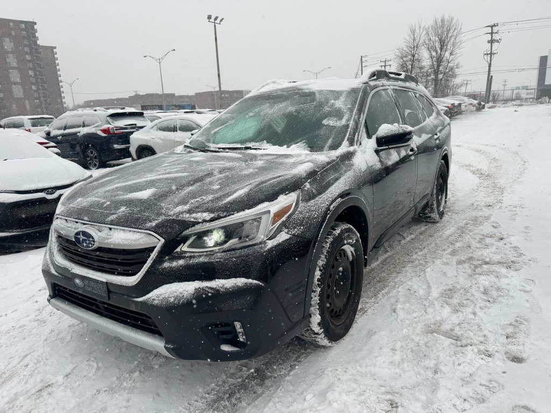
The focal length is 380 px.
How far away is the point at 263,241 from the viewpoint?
2.04 meters

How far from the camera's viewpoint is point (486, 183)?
729cm

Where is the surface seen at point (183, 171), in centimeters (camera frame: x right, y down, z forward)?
(-65, -25, 271)

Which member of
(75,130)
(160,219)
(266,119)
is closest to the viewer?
(160,219)

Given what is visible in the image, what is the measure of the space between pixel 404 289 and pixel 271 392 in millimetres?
1661

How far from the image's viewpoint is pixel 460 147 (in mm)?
11852

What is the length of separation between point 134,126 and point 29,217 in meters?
7.70

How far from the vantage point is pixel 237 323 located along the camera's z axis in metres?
2.02

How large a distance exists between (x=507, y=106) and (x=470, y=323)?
43.9 meters

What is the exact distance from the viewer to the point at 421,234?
482cm

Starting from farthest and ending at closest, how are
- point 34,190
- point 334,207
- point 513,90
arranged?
point 513,90 → point 34,190 → point 334,207

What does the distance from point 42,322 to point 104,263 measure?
1.47m

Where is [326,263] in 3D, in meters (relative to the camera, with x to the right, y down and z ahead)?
(0.32, 0.35, 2.34)

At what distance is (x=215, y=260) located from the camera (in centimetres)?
198

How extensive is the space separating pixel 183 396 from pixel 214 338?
531 millimetres

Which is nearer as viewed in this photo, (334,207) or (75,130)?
(334,207)

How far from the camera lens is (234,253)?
2000 mm

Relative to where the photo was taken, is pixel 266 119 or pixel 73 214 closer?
pixel 73 214

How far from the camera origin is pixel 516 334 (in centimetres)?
264

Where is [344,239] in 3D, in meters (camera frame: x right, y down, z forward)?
(0.46, 0.22, 2.55)

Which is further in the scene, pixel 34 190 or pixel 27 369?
pixel 34 190

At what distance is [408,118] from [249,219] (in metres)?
2.80

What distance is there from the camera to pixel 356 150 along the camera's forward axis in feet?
9.60
